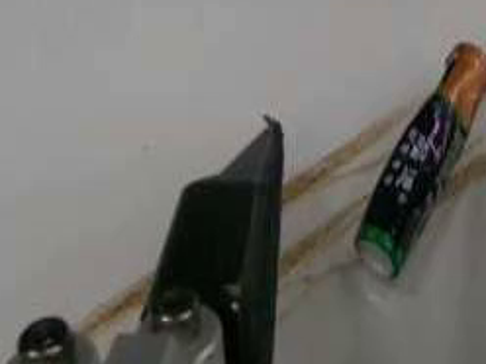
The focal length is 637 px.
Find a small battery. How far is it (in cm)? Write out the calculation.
Pixel: (422, 161)
Endpoints: (396, 143), (451, 173)
Apparent size = √((451 − 396)² + (173 − 143)²) = 63 px
True size ≈ 1.3 cm
Depth = focal length × true size ÷ apparent size = 637 × 1.3 ÷ 63 = 13.1 cm
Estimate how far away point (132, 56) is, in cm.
16.5
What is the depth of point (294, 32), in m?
0.163
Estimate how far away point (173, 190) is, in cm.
14.5
